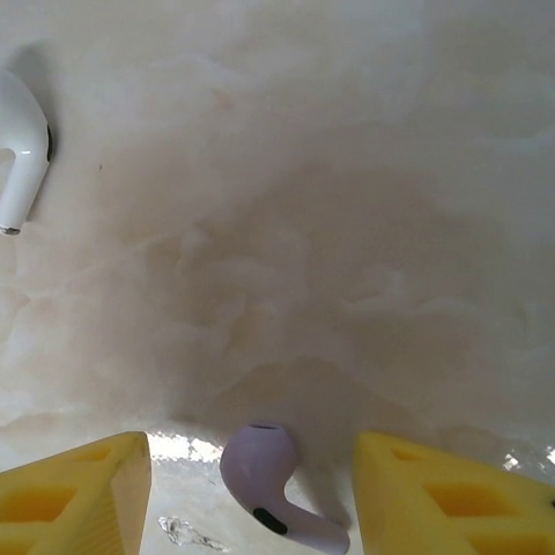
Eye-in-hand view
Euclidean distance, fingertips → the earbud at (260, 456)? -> approximately 0.3 cm
